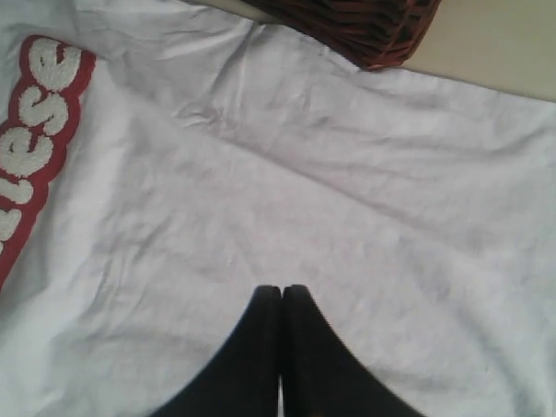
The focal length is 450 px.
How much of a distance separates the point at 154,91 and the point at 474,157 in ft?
0.784

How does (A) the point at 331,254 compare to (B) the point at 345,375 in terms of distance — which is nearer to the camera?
(B) the point at 345,375

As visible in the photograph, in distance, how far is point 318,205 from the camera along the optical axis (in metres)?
0.318

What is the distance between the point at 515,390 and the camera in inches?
11.31

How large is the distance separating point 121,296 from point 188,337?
0.056 meters

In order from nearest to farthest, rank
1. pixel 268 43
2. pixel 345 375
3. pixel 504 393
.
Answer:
pixel 345 375 < pixel 504 393 < pixel 268 43

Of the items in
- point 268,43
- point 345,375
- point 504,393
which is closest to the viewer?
point 345,375

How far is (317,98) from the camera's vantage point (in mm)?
331

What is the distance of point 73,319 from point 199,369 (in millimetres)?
98

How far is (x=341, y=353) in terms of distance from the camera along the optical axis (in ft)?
0.277

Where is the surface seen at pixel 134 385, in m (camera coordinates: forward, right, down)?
(0.316, -0.097, 0.120)

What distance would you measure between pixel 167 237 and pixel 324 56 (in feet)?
0.578

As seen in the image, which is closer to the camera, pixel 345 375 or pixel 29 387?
pixel 345 375

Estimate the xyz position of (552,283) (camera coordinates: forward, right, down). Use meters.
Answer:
(0.294, 0.175, 0.048)

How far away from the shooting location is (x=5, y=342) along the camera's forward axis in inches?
12.98

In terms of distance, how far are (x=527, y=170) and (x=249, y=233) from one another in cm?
19.2

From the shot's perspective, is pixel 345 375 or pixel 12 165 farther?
pixel 12 165

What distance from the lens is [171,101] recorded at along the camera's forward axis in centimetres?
34.4

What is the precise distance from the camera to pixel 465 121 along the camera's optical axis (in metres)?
0.316

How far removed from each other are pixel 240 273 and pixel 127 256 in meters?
0.084

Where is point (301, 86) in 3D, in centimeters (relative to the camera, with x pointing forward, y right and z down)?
(33.3, 1.7, -9.0)

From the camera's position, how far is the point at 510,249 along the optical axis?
0.983 ft

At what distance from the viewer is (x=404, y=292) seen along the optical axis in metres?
0.303
